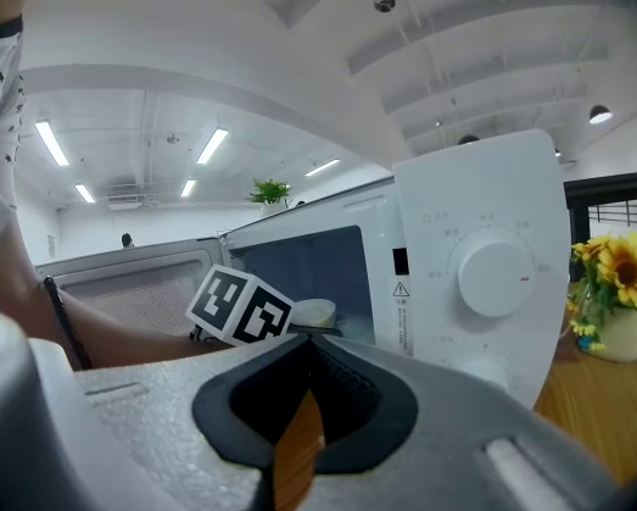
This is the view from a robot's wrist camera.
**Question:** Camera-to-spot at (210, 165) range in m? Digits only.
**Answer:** 3.86

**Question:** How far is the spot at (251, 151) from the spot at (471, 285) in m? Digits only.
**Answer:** 4.77

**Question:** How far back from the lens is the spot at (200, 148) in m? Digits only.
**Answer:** 3.20

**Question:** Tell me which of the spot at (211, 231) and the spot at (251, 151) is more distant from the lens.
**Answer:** spot at (211, 231)

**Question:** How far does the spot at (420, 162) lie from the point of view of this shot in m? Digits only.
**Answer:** 0.09

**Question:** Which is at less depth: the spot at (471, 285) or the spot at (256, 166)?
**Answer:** spot at (471, 285)

